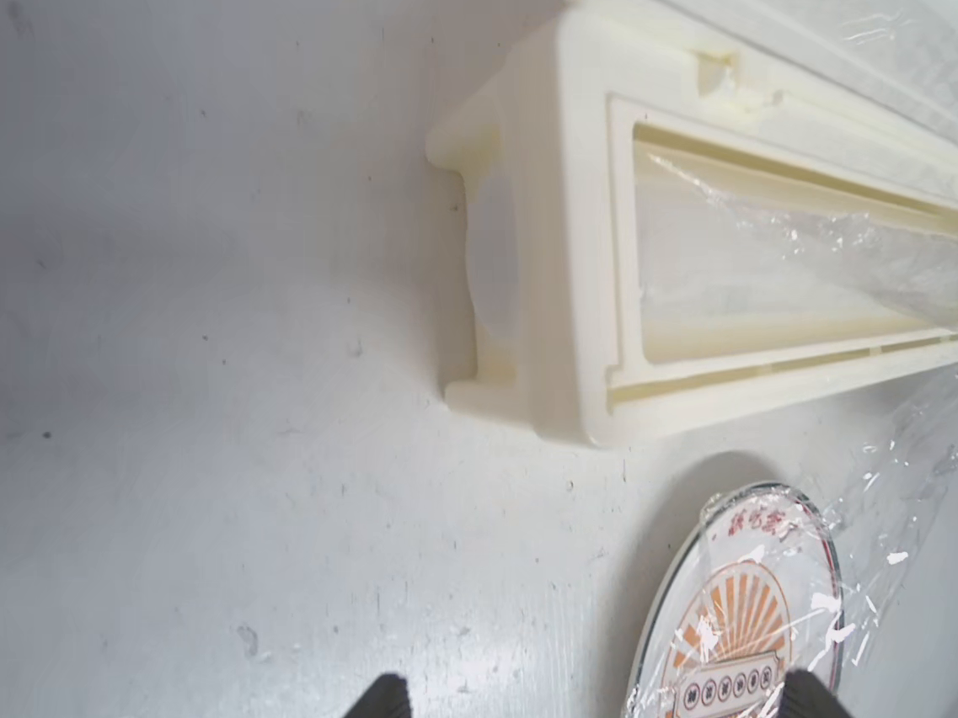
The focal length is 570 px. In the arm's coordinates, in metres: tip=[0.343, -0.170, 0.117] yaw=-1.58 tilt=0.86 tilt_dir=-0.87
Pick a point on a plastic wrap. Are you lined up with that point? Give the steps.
Plastic wrap: pixel (791, 567)
Where the gripper would land if lowered straight down: (320, 537)
Gap right in the picture ≈ 0.268 m
Gap up in the picture ≈ -0.060 m
Picture right, in the arm's axes = (cos(yaw), sin(yaw)) = (cos(-1.58), sin(-1.58)) = (-0.009, -1.000)
Picture up, in the arm's axes = (-sin(yaw), cos(yaw)) = (1.000, -0.009)
Move = gap right × picture right + gap up × picture up = 0.268 × (-0.009, -1.000) + (-0.060) × (1.000, -0.009) = (-0.062, -0.267) m
New position = tip + move = (0.343, -0.170) + (-0.062, -0.267) = (0.281, -0.437) m
Length of the move = √((-0.062)² + (-0.267)²) = 0.274 m
Lined up (within 0.02 m)? 0.274 ≥ 0.02, so no
